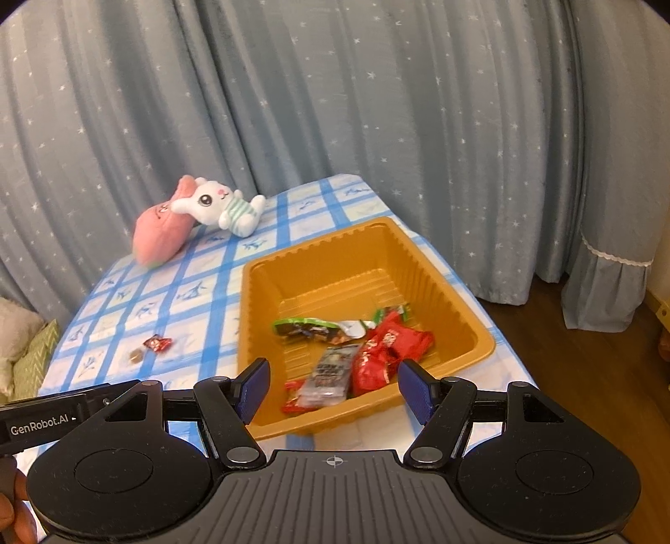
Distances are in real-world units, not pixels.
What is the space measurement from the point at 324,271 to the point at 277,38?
70.3cm

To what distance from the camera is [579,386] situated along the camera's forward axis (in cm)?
87.6

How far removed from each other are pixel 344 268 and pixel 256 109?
1.840 ft

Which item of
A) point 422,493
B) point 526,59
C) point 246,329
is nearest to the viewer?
point 422,493

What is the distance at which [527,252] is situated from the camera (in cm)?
107.7

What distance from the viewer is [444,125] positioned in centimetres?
88.5

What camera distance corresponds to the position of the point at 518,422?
63 millimetres

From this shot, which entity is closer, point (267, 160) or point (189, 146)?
point (189, 146)

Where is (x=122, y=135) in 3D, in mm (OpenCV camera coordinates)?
(-617, -451, 680)

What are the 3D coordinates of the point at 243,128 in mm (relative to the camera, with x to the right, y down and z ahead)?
(-249, -446, 758)

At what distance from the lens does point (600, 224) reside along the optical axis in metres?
0.812

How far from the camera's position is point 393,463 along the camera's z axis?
55 millimetres

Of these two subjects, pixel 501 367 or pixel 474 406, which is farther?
pixel 501 367

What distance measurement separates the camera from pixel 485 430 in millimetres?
211

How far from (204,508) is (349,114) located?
3.071 feet

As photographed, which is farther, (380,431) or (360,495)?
(380,431)

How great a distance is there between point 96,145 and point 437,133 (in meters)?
1.078

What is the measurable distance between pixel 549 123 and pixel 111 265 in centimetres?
165.5

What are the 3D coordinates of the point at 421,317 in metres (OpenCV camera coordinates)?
(0.098, 0.031, 0.342)

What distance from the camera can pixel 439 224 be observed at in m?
1.075

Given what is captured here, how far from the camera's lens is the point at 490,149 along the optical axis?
2.963 ft

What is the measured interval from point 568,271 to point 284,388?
4.822ft

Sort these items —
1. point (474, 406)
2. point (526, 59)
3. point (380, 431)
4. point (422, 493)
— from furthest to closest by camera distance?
point (526, 59) > point (380, 431) > point (474, 406) > point (422, 493)
